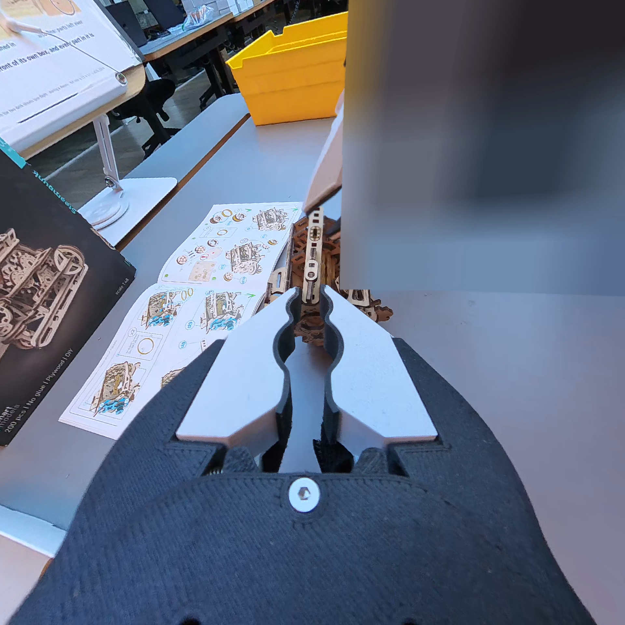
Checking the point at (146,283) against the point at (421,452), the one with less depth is the point at (421,452).
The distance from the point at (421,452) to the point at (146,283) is 33.8 centimetres.
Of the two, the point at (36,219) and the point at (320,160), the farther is the point at (36,219).
